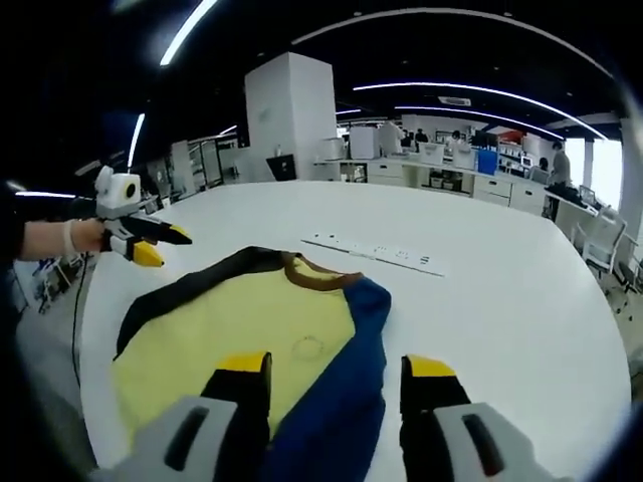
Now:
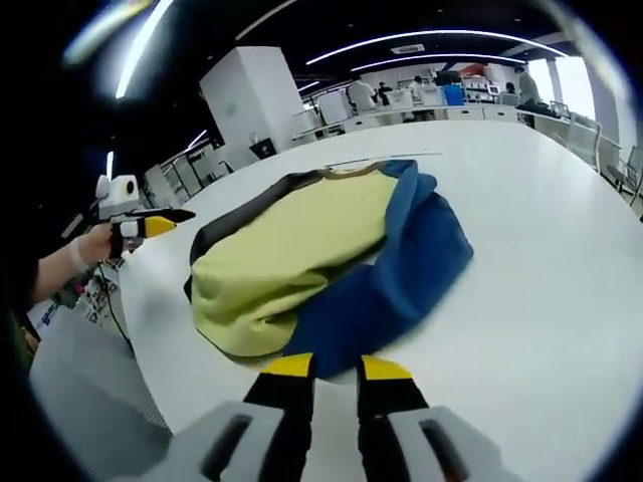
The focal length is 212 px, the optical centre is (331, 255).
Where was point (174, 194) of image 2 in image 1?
[192, 175]
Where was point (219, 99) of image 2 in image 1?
[257, 100]
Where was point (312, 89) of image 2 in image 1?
[351, 116]
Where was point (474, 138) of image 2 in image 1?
[493, 247]
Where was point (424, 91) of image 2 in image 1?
[458, 150]
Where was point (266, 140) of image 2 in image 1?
[289, 155]
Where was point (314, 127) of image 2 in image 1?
[339, 157]
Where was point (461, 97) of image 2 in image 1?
[493, 163]
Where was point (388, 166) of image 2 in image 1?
[358, 288]
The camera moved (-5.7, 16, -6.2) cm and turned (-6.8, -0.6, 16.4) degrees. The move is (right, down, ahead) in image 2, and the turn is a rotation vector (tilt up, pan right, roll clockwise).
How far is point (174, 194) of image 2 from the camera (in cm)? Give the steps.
Match in image 1: (192, 175)
Lens distortion: too large to triangulate
Depth ≈ 472.2 cm
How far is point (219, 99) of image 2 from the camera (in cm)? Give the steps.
Match in image 1: (257, 100)
Lens distortion: too large to triangulate
Depth ≈ 223.4 cm
